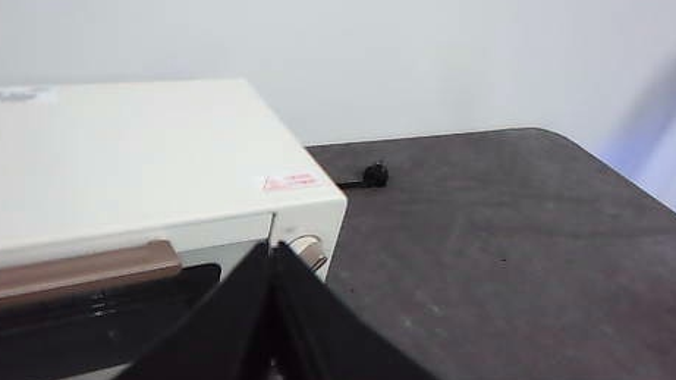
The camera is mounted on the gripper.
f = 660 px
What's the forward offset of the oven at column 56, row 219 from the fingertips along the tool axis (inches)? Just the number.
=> 10.7
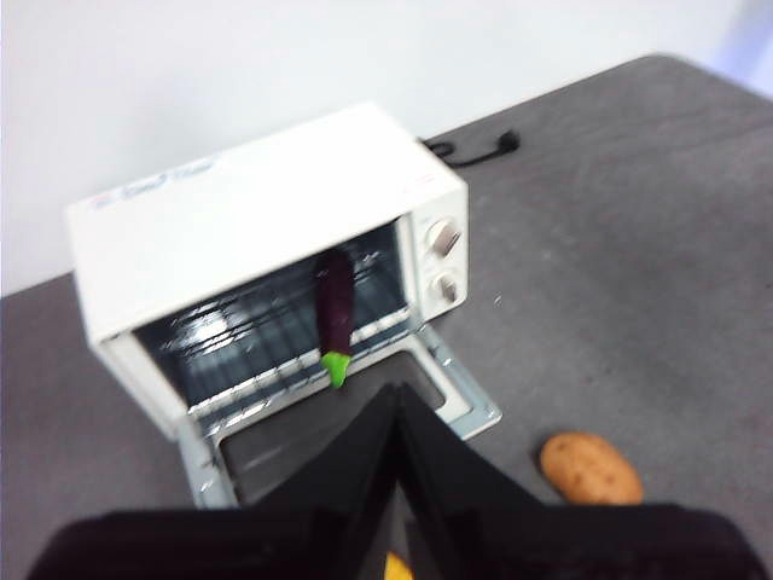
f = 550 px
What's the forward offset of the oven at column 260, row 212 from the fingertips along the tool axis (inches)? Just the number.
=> 16.3
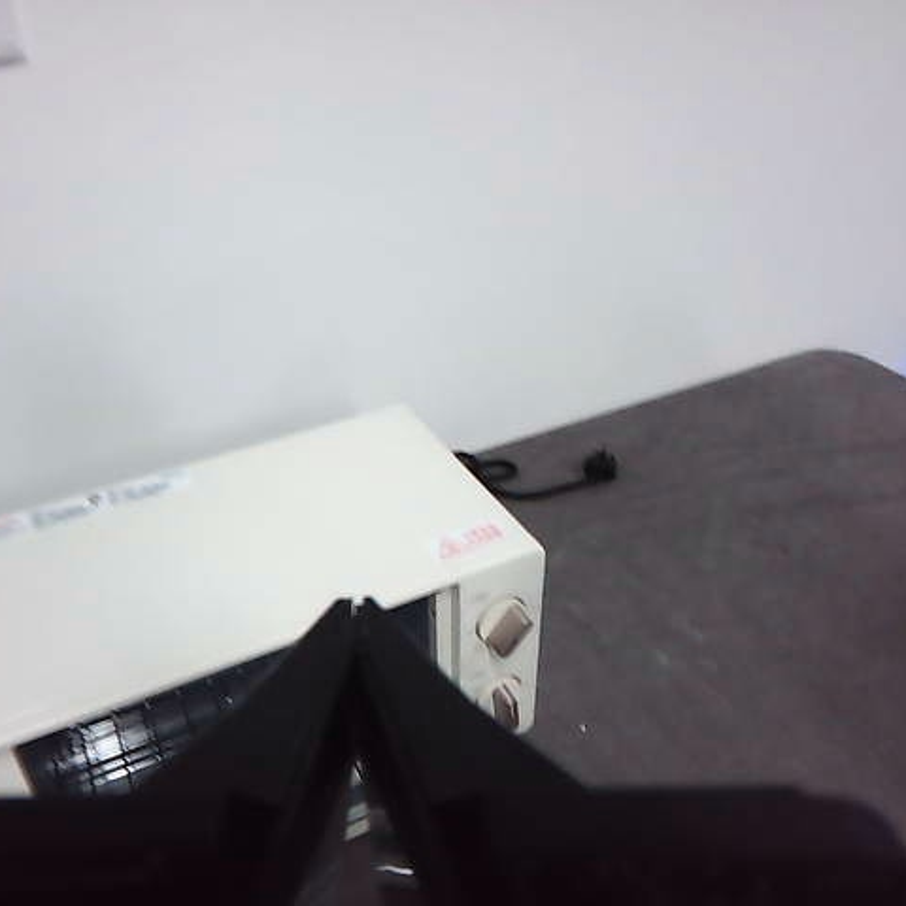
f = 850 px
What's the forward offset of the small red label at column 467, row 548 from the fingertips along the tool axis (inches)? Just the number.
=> 15.1
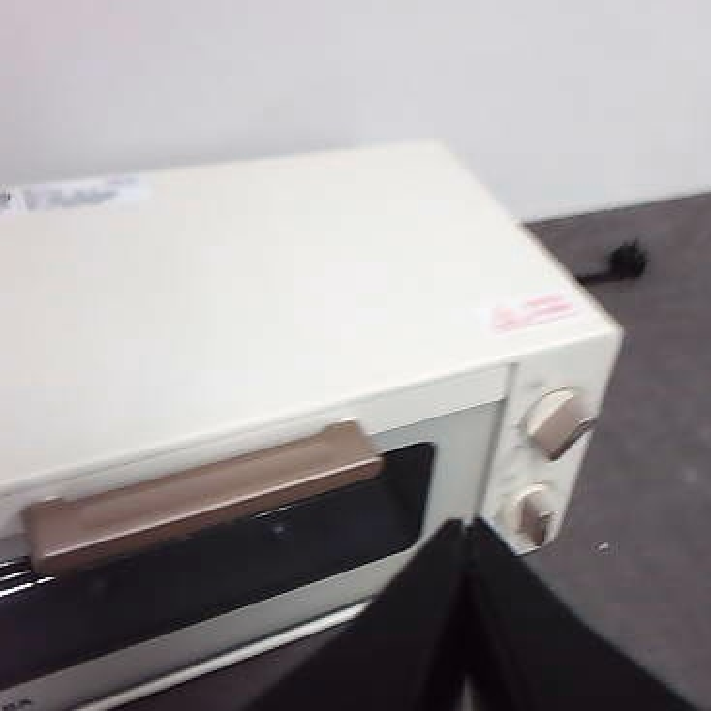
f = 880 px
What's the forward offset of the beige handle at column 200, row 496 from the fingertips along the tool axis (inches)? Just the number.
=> 7.7
